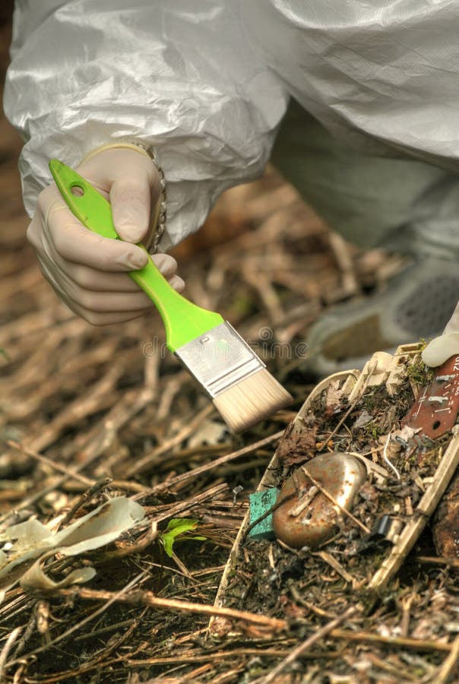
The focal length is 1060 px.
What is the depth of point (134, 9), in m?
0.776
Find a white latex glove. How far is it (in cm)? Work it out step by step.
Position in the image: (94, 253)
Edge pixels: (88, 321), (118, 147)
Size in pixels = √((118 − 88)² + (321 − 147)²) = 177 px
Actual size ≈ 11.9 cm
Distance from the camera = focal length × actual size / size in pixels = 1060 × 11.9 / 177 = 71.3 cm
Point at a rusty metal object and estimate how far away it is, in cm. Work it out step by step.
Position in the image: (313, 503)
Edge pixels: (283, 541), (352, 456)
Size in pixels = √((352 − 283)² + (541 − 456)²) = 109 px
Actual size ≈ 5.9 cm
Distance from the camera = focal length × actual size / size in pixels = 1060 × 5.9 / 109 = 57.4 cm
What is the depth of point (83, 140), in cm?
77.0
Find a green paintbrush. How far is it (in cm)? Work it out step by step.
Position in the image: (188, 325)
Edge pixels: (52, 161), (266, 414)
Size in pixels = √((266 − 52)² + (414 − 161)²) = 331 px
Actual size ≈ 19.6 cm
Distance from the camera = focal length × actual size / size in pixels = 1060 × 19.6 / 331 = 62.8 cm
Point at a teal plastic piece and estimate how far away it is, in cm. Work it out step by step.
Position in the image: (259, 510)
Edge pixels: (260, 539), (264, 489)
Size in pixels = √((264 − 260)² + (539 − 489)²) = 50 px
Actual size ≈ 2.8 cm
Distance from the camera = focal length × actual size / size in pixels = 1060 × 2.8 / 50 = 59.4 cm
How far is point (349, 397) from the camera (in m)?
0.631
